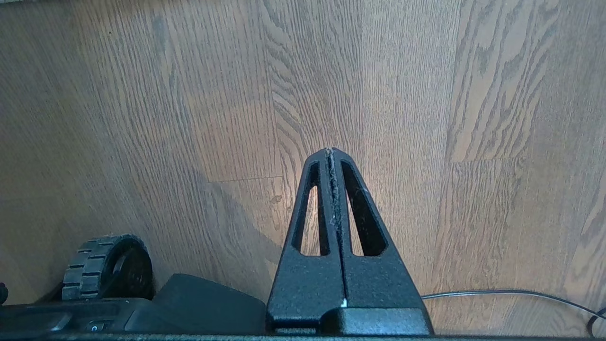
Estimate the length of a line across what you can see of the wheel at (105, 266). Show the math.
Physical size: about 12.2 cm
Edge pixels: (68, 267), (151, 266)
Apparent size = sqrt((151 - 68)^2 + (267 - 266)^2) = 83 px
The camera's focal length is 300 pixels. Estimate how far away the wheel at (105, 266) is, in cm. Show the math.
Distance from the camera = focal length * physical size / apparent size = 300 * 12.2 / 83 = 44.1 cm
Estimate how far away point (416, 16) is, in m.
0.381
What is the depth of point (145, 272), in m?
0.514
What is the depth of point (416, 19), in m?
0.383
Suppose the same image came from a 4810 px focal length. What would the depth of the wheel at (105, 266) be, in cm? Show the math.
Distance from the camera = focal length * physical size / apparent size = 4810 * 12.2 / 83 = 707.0 cm
